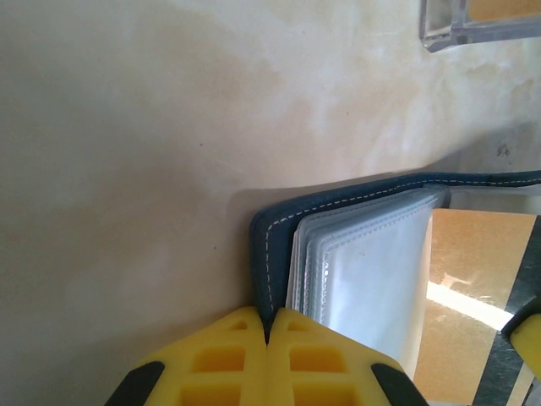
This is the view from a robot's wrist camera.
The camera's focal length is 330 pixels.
Pixel (351, 277) — depth?
Options: 94 millimetres | 11 millimetres | 46 millimetres | 22 millimetres
-> 94 millimetres
What is the Euclidean distance between pixel (190, 124) and pixel (312, 81)?
Options: 32 millimetres | 19 millimetres
-> 32 millimetres
how far away is pixel (312, 81) from the camera in this shot
Options: 20 millimetres | 158 millimetres | 40 millimetres | 80 millimetres
-> 80 millimetres
Is pixel (190, 124) less than 32 millimetres out from the lens?
Options: Yes | No
-> No
Quick one: depth of pixel (265, 358)?
Options: 66 millimetres | 40 millimetres | 186 millimetres | 111 millimetres
-> 66 millimetres
What's the depth to pixel (311, 219)?
Options: 86 millimetres | 174 millimetres
-> 86 millimetres
